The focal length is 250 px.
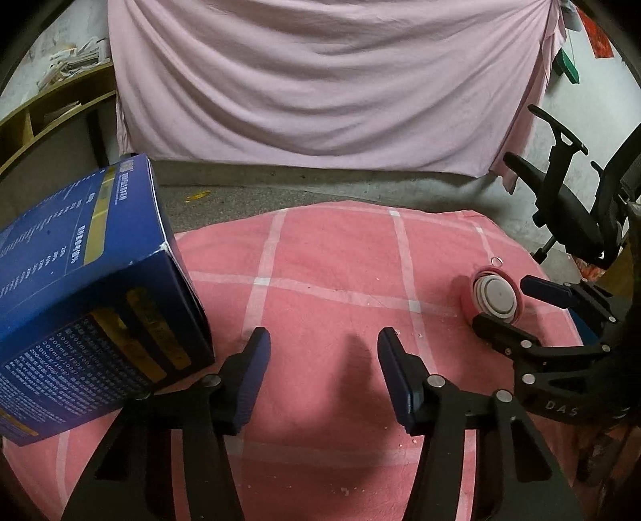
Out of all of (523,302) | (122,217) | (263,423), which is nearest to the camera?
(122,217)

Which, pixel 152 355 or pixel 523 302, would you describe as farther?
pixel 523 302

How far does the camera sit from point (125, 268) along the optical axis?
5.4 cm

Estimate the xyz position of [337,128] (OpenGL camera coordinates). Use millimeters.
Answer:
(56, 506, -775)

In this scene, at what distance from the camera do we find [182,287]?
2.88 inches

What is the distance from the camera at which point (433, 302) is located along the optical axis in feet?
0.532

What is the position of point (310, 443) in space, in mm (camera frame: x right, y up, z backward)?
(-5, -76, -89)

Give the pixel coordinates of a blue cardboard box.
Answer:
[92, 289]

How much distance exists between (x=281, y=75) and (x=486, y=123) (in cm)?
80.0

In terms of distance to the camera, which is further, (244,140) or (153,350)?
(244,140)

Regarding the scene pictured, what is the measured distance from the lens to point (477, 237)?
217mm

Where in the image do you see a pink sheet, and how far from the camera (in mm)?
[321,80], 641 mm

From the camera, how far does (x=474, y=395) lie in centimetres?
6.6

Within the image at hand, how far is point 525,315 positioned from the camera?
0.163 m

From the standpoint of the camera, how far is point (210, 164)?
913 mm

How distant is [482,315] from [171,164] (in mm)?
1209

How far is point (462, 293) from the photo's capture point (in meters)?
0.165

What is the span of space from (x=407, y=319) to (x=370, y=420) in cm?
7.0

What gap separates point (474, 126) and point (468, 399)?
105.6cm
